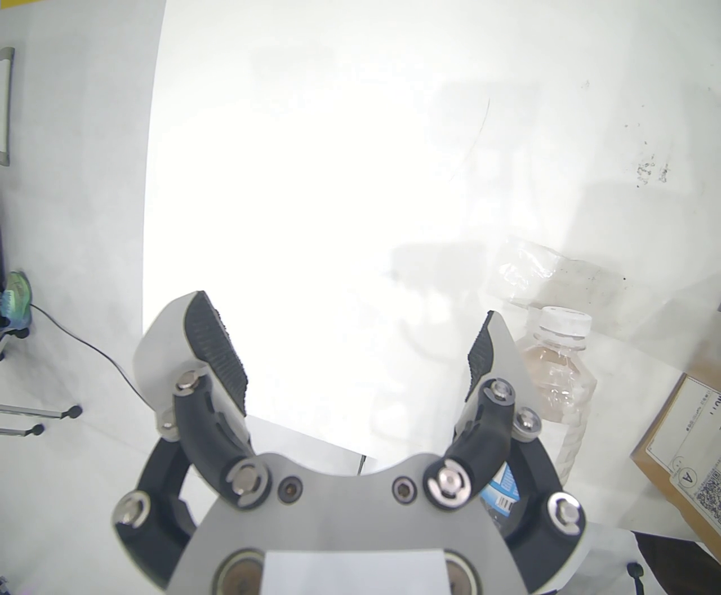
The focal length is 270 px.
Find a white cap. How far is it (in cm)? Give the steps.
Pixel: (561, 321)
Edge pixels: (562, 335), (568, 308)
Span in the image = √((568 − 562)² + (335 − 308)²) = 28 px
Actual span ≈ 1.8 cm
Depth = focal length × actual span ÷ span in the image = 270 × 1.8 ÷ 28 = 17.4 cm
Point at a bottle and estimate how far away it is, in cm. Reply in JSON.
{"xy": [564, 383], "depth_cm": 16.8}
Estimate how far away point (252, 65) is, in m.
0.21
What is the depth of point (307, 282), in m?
0.24
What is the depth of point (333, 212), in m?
0.22
